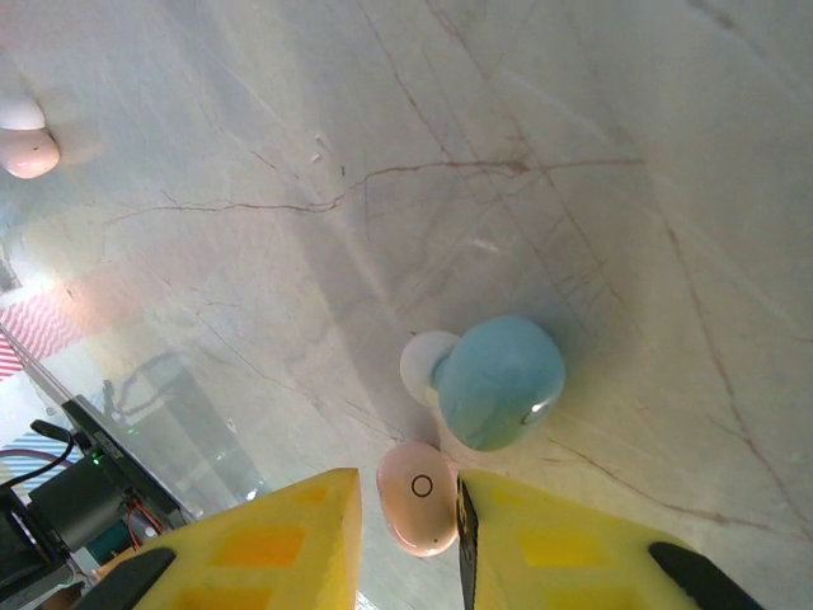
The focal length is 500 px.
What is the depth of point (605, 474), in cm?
7.6
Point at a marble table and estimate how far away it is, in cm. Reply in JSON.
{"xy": [572, 151], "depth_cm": 5.5}
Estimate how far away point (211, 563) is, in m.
0.061
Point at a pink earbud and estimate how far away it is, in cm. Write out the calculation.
Location: (419, 500)
Edge pixels: (416, 441), (416, 555)
Span in the image = 555 - 441 = 114 px
Real span ≈ 2.2 cm
Depth = focal length * real span / span in the image = 500 * 2.2 / 114 = 9.6 cm
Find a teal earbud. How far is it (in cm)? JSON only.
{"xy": [497, 383], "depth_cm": 6.5}
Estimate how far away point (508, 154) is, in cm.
6.1
